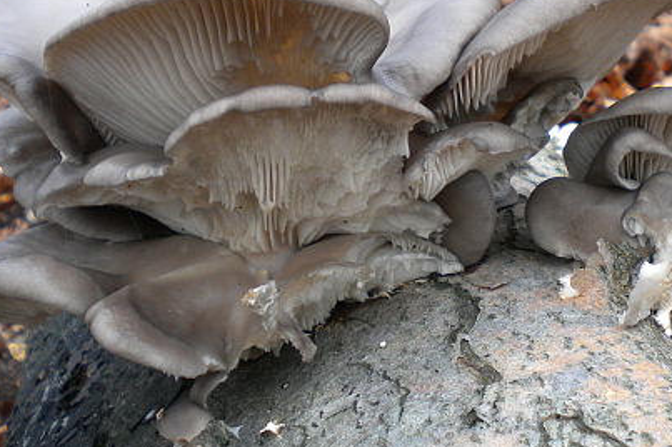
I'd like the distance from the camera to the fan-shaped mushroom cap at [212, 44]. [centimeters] 26.2 cm
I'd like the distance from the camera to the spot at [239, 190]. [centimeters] 27.9 cm
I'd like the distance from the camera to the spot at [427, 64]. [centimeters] 27.8 cm
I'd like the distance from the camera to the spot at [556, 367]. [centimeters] 25.1 cm
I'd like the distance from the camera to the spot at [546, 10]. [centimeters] 26.7 cm
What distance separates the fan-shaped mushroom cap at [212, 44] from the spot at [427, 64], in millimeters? 62 mm
